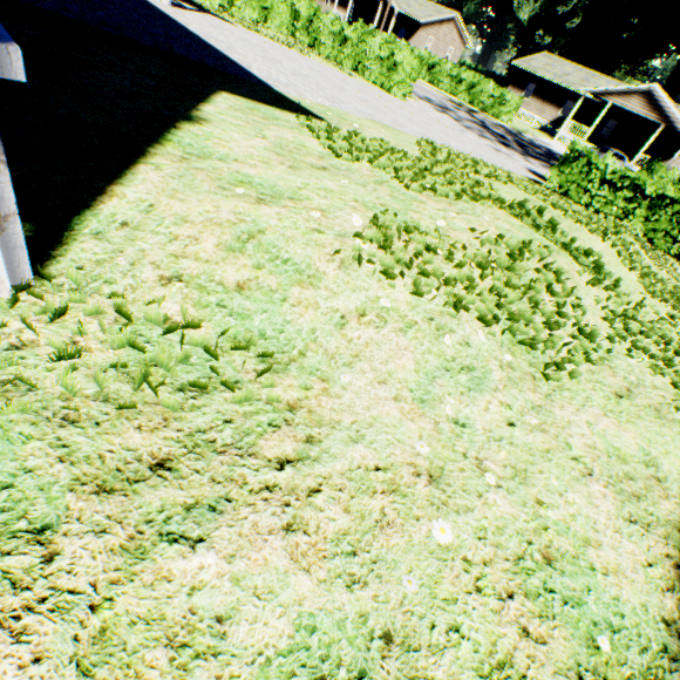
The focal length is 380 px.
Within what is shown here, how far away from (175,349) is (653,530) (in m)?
2.89

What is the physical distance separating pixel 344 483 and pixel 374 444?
11.9 inches

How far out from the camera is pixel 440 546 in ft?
5.27

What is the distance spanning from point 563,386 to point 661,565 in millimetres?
1386

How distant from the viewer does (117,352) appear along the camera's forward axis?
68.8 inches

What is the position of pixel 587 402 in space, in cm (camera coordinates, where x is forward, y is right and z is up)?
(307, 201, -51)

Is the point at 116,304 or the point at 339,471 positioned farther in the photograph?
the point at 116,304

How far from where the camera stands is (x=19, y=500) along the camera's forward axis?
116cm

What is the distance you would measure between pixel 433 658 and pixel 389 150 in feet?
16.9

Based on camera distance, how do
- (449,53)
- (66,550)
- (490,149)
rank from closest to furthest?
(66,550) < (490,149) < (449,53)

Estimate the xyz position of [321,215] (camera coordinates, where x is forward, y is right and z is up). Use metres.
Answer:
(3.01, -0.15, 1.00)

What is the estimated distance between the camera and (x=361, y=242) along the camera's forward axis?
2.72m

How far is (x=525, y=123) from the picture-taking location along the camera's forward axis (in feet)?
145

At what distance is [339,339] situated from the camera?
7.54 ft

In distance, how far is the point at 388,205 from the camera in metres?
3.70

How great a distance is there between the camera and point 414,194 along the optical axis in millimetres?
4226

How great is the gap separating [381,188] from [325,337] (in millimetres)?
2398

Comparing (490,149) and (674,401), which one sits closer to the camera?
(674,401)

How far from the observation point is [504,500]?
196cm

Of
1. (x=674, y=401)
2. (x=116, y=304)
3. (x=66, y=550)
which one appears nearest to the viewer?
(x=66, y=550)

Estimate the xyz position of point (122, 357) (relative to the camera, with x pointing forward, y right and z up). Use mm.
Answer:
(1738, -1015, -78)

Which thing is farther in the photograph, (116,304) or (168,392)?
(116,304)

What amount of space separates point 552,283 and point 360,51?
23.9 metres
